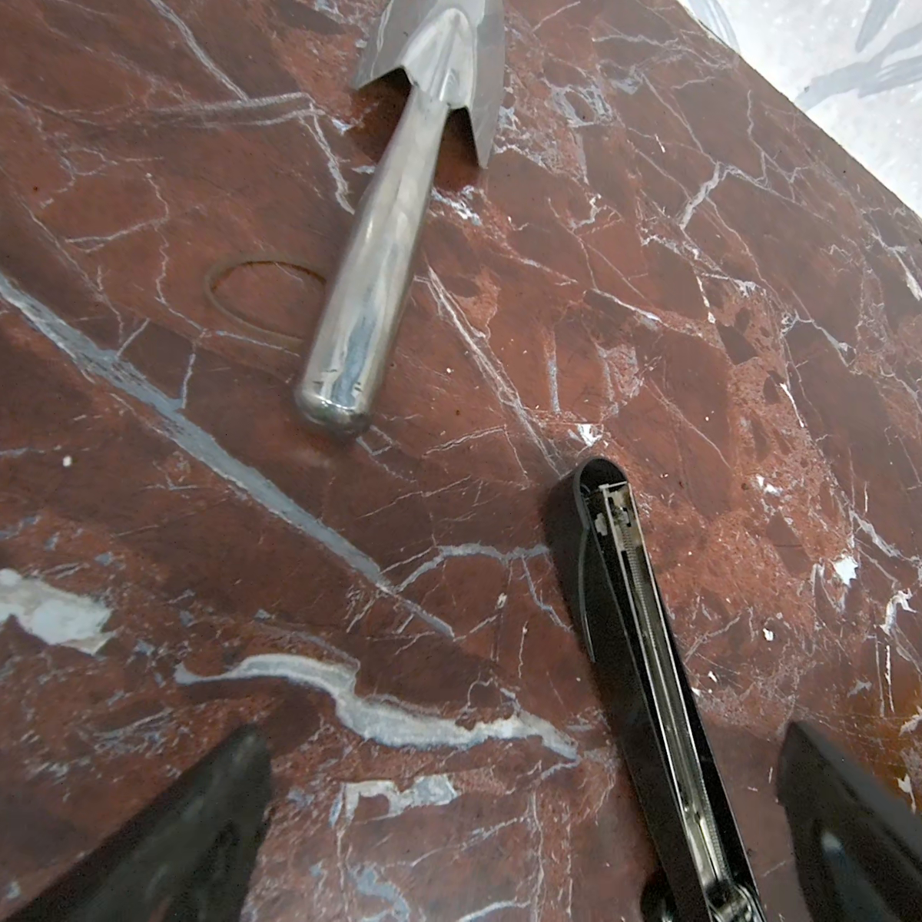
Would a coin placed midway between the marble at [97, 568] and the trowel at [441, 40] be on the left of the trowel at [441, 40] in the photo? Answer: Yes
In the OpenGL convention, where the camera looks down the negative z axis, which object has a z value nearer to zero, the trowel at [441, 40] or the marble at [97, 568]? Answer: The marble
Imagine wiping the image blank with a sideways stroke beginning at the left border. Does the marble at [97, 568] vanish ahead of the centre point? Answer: Yes
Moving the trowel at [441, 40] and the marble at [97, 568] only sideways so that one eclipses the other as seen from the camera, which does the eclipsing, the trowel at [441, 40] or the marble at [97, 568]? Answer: The marble
